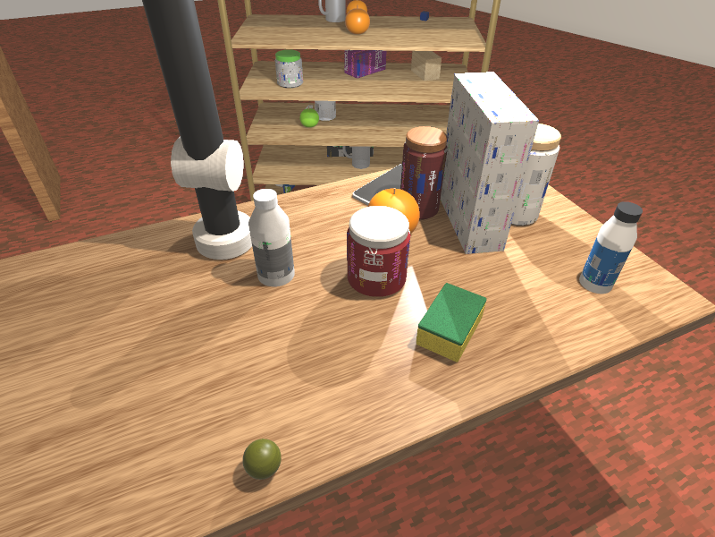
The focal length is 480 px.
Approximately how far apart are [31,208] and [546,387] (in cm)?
201.6

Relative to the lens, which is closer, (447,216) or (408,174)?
(408,174)

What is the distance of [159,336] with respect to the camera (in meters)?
0.626

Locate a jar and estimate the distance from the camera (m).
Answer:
[424,167], 0.746 m

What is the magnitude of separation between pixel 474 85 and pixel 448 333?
1.199 feet

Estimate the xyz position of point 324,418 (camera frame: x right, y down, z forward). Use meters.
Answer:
(-0.036, 0.167, 0.539)

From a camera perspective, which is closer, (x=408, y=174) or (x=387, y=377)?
(x=387, y=377)

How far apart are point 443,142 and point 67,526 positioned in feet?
2.142

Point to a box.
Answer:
(484, 159)

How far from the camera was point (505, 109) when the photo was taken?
0.637 m

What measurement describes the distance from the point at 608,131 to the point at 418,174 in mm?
2081

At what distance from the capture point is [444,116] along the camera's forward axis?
1.776 metres

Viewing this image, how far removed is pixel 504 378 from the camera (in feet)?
1.905

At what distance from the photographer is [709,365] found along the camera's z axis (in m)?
1.338

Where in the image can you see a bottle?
(611, 249)

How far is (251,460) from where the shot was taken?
467mm

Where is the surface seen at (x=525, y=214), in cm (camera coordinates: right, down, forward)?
(27.2, -8.8, 78.6)

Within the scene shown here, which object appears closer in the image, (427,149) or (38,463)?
(38,463)

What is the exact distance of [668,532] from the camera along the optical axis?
1.015 metres

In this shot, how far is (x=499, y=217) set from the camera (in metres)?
0.711
